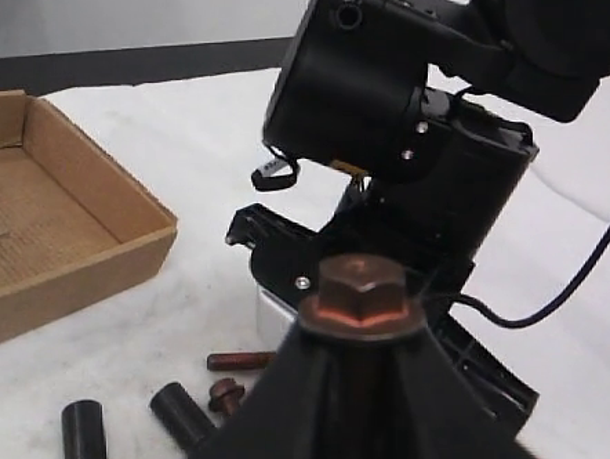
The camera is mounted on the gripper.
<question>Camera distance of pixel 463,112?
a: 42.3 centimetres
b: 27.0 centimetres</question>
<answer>b</answer>
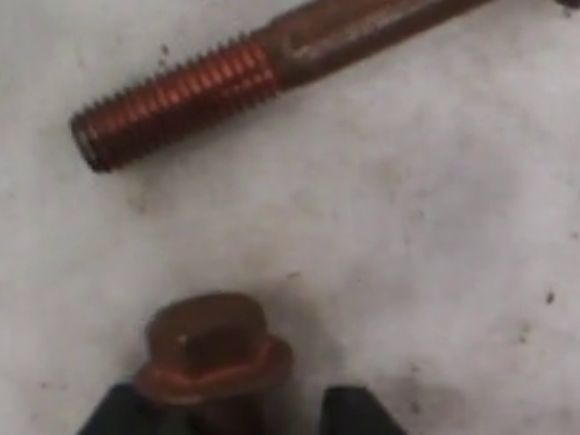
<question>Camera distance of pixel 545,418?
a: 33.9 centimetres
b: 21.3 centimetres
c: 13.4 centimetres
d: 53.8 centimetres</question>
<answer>c</answer>
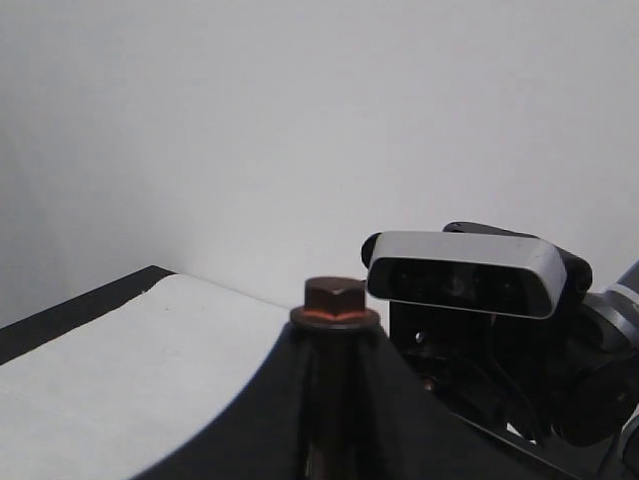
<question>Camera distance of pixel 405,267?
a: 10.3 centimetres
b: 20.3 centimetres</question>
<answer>b</answer>
